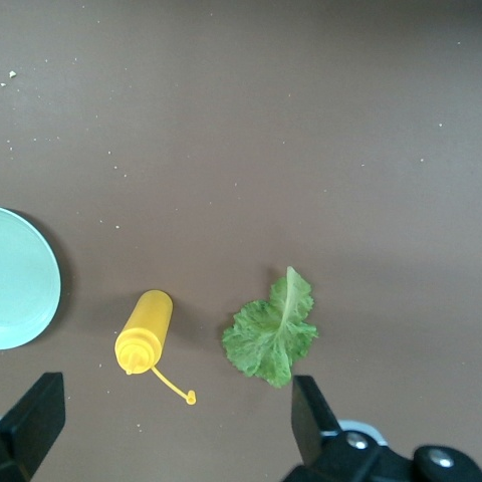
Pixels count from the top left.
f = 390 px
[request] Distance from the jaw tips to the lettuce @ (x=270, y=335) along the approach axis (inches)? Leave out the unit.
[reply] 13.1
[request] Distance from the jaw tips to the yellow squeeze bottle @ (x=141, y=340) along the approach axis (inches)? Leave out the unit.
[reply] 8.3
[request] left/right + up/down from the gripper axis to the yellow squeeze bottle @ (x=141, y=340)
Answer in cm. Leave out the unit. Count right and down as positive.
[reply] (-5.2, 6.1)
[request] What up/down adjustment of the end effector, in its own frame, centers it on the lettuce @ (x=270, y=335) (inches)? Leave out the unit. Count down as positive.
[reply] 4.0
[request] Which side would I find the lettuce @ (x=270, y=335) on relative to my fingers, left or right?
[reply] right
